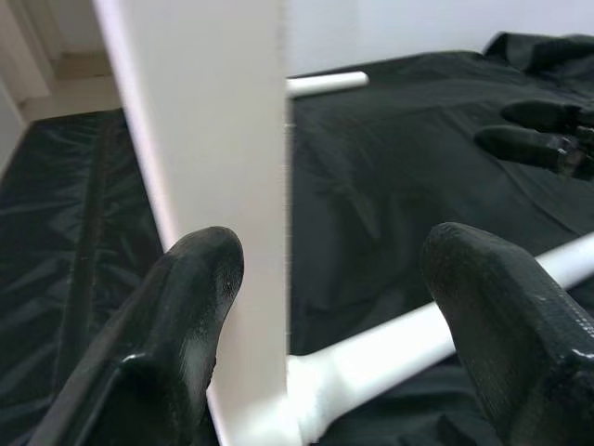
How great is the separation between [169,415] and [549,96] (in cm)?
77.5

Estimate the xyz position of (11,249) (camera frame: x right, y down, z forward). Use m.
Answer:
(-0.294, 0.029, 0.378)

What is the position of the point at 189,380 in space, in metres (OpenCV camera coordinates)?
(-0.019, 0.027, 0.064)

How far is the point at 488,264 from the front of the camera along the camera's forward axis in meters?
0.073

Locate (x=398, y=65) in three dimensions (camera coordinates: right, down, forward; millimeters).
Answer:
(200, -323, 785)

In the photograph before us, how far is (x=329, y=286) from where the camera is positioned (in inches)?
11.66

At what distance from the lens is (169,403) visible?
0.198ft

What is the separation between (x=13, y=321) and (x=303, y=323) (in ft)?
0.770

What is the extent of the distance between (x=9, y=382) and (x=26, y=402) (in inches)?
0.96

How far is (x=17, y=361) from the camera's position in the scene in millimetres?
268

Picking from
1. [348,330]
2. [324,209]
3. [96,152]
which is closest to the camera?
[348,330]

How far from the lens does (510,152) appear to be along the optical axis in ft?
1.100

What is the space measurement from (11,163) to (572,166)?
672mm

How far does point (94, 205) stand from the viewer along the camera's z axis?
42.8cm

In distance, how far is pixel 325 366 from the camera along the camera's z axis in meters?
0.226

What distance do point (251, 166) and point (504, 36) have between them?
35.60 inches

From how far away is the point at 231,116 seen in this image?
0.096 metres

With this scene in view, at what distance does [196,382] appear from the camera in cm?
6.7

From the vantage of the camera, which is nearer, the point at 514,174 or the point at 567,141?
the point at 567,141

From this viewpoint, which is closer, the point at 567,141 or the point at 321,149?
the point at 567,141

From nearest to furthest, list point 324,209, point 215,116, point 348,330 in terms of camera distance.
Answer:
point 215,116 → point 348,330 → point 324,209

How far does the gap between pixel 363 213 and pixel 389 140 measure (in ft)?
0.555
